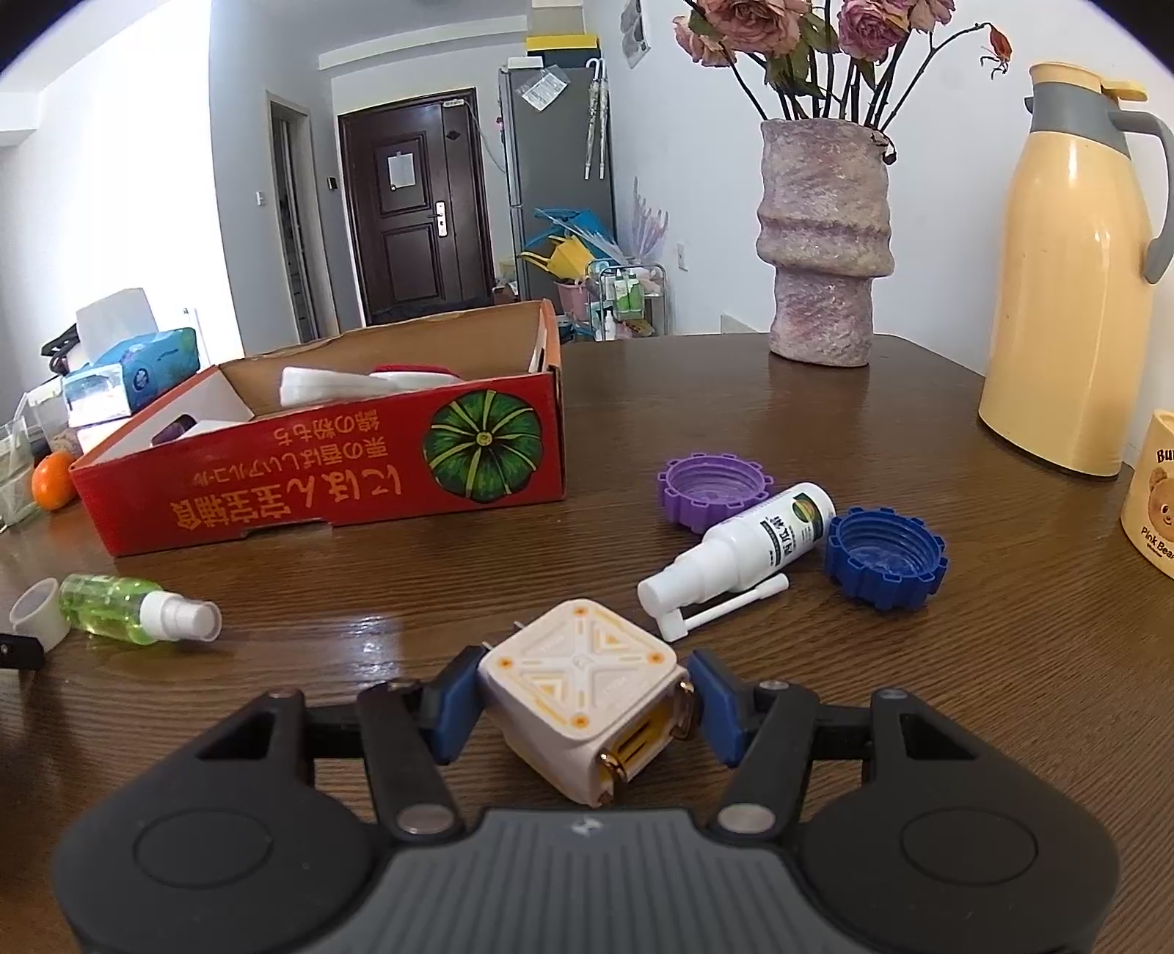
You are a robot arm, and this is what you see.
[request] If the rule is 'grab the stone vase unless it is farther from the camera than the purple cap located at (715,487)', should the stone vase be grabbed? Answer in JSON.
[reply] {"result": "no"}
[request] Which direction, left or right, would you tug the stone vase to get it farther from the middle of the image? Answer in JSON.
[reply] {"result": "right"}
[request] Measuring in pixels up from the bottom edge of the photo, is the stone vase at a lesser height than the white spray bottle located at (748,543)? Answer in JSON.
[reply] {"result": "no"}
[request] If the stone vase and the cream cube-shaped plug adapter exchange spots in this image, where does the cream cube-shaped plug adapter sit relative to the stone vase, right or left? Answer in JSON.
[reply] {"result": "right"}
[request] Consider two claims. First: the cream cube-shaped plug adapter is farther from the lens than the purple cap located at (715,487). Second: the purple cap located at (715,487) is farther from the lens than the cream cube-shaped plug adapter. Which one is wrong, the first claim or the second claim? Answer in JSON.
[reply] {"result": "the first claim"}
